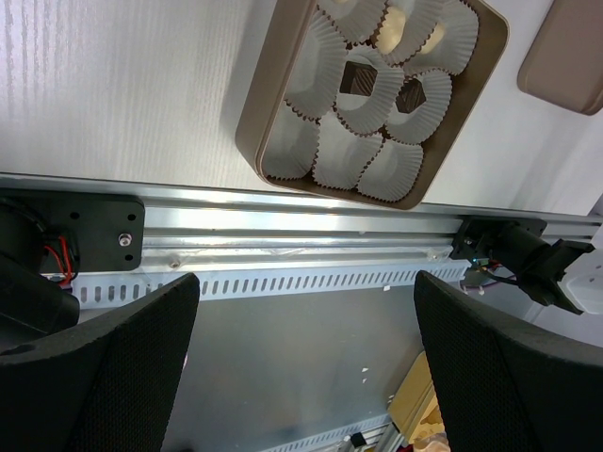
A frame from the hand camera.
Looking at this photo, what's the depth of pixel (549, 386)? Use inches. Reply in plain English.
The camera sees pixel (549, 386) at a depth of 2.5 inches.

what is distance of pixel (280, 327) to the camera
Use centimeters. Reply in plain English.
Pixel (280, 327) has a depth from the camera of 46.7 centimeters.

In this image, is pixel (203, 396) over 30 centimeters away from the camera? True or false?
True

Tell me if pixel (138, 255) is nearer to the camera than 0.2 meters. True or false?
False

